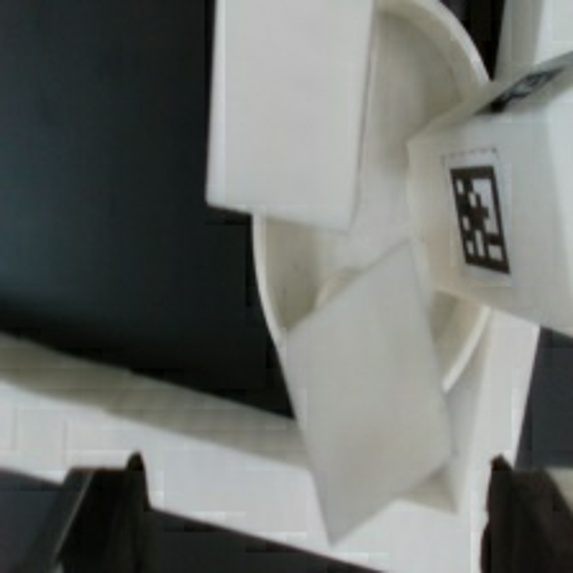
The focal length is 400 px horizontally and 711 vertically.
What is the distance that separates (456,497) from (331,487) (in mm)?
100

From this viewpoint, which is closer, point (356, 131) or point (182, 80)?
point (356, 131)

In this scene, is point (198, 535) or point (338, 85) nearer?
point (338, 85)

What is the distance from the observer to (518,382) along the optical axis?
0.553 feet

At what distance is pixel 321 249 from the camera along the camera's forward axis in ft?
0.599

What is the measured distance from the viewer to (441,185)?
149 mm

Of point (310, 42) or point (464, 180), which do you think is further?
point (464, 180)

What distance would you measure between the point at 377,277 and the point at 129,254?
13.3 cm

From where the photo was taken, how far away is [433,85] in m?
0.175

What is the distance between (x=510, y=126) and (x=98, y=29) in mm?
163

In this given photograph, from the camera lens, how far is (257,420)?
0.624 ft

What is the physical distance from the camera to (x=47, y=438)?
0.164 metres

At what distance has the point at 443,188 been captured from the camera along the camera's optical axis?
0.484ft

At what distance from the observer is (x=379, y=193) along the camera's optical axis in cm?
18.0

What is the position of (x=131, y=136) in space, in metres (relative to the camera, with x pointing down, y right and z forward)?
(-0.037, -0.072, 0.183)

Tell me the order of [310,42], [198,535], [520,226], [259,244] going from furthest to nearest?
[198,535] > [259,244] > [520,226] > [310,42]

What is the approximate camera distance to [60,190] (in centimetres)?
18.4

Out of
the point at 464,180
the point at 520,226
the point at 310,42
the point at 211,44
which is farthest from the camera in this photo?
the point at 211,44

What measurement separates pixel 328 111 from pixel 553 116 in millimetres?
54

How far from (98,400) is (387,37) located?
0.150m

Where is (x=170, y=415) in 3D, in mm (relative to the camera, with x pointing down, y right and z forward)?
(33, -52, 175)

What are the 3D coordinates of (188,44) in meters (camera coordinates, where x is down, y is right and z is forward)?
(-0.059, -0.045, 0.179)

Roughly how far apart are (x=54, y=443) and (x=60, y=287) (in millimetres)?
45
